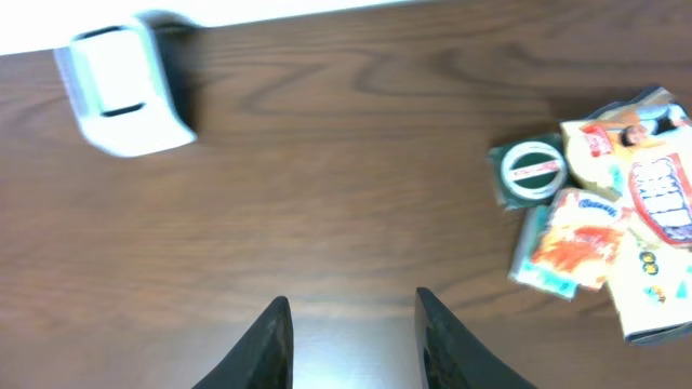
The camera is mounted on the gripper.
1. Is the small green packet at column 527, row 161 inside 50 cm of the manipulator's finger tips? Format: JSON
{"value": true}
